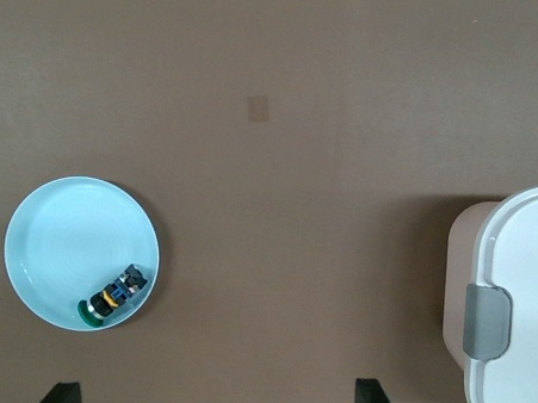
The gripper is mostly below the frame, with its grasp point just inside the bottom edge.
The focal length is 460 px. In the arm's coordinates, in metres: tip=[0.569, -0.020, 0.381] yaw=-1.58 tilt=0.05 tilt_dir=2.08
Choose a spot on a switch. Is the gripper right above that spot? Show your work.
Switch: at (112, 298)
Spot straight below the gripper: (255, 229)
Error right in the picture: about -0.163 m
Error up in the picture: about -0.072 m
Picture right, in the arm's axes = (cos(yaw), sin(yaw)) = (cos(-1.58), sin(-1.58)) = (-0.009, -1.000)
Picture up, in the arm's axes = (-sin(yaw), cos(yaw)) = (1.000, -0.009)
Move = error right * picture right + error up * picture up = -0.163 * (-0.009, -1.000) + (-0.072) * (1.000, -0.009) = (-0.071, 0.164) m
Goal = tip + move = (0.569, -0.020) + (-0.071, 0.164) = (0.498, 0.144) m
Distance to move = sqrt((-0.071)^2 + 0.164^2) = 0.179 m
Lined up (within 0.02 m)? 0.179 >= 0.02, so no
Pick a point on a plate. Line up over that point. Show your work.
Plate: at (84, 252)
Spot straight below the gripper: (255, 229)
Error right in the picture: about -0.209 m
Error up in the picture: about -0.025 m
Picture right, in the arm's axes = (cos(yaw), sin(yaw)) = (cos(-1.58), sin(-1.58)) = (-0.009, -1.000)
Picture up, in the arm's axes = (-sin(yaw), cos(yaw)) = (1.000, -0.009)
Move = error right * picture right + error up * picture up = -0.209 * (-0.009, -1.000) + (-0.025) * (1.000, -0.009) = (-0.023, 0.209) m
Goal = tip + move = (0.569, -0.020) + (-0.023, 0.209) = (0.546, 0.189) m
Distance to move = sqrt((-0.023)^2 + 0.209^2) = 0.210 m
Lined up already (within 0.02 m)? 0.210 >= 0.02, so no
